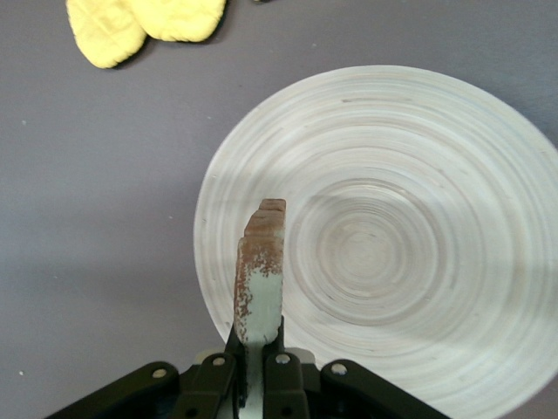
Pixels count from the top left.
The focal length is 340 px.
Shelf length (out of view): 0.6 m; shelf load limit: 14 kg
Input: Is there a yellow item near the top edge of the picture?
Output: Yes, something yellow is partly visible near the top edge.
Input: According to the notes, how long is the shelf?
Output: 0.6 m
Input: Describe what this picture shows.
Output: A black gripper with a pale, brown-marked piece between its arms reaches over a round whitish object with circular streaks, which lies on a grey surface near something yellow.
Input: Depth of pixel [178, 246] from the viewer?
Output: 0.378 meters
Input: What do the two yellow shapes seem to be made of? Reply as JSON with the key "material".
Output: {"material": "fabric"}
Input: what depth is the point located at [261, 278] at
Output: 0.132 meters
